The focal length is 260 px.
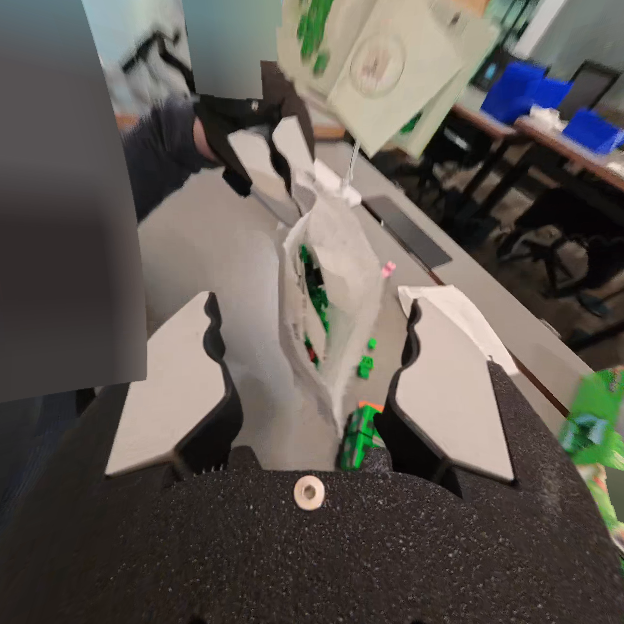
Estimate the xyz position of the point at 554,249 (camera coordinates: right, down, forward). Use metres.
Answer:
(1.802, -0.466, 1.942)

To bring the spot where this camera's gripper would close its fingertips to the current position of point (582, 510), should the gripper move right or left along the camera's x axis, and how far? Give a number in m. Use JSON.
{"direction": "right", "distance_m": 0.052}

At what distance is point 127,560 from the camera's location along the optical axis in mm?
41

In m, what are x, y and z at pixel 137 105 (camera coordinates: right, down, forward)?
(-0.361, -0.429, 0.543)

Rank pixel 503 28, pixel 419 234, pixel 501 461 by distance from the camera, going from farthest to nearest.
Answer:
pixel 503 28
pixel 419 234
pixel 501 461

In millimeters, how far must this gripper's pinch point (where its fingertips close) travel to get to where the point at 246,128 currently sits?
176

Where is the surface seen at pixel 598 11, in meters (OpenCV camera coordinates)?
(2.531, -2.657, 2.315)

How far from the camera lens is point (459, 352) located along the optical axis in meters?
0.088

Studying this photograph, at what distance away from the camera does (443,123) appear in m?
1.634

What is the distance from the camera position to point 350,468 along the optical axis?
0.873ft

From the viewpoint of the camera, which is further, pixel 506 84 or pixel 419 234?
pixel 506 84

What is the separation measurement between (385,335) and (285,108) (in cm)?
33.2

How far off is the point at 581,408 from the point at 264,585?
0.602 meters

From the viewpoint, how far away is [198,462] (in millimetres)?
65

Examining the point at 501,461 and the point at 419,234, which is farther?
the point at 419,234

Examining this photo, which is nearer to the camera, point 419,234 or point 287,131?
point 287,131

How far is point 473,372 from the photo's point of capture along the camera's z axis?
0.264ft

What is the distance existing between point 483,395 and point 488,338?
1.531ft

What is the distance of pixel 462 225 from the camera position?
6.279ft

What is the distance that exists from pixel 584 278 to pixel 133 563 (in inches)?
103.19

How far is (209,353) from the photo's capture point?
0.286 feet

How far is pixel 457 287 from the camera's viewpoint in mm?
562

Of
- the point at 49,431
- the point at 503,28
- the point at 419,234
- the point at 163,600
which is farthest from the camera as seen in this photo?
the point at 503,28

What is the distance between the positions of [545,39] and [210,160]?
421.9 cm

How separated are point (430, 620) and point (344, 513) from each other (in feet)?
0.054

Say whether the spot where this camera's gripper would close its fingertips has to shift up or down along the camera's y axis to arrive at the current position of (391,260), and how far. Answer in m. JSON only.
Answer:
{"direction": "up", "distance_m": 0.099}

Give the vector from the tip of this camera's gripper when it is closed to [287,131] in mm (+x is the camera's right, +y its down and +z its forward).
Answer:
(-21, -142, 77)
